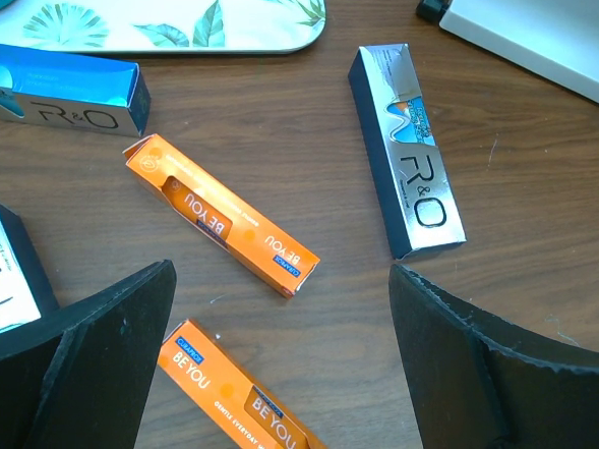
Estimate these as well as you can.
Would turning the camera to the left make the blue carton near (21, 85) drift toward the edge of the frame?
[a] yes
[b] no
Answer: b
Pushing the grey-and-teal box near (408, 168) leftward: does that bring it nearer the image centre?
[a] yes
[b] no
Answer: a
